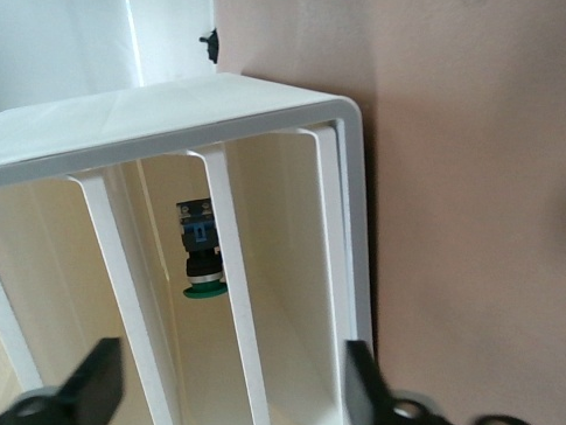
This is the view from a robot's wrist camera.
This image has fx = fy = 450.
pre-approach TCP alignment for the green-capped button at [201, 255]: left 3.6 centimeters, up 0.3 centimeters
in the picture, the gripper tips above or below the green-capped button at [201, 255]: below
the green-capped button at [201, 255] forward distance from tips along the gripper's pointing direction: 18.9 centimeters
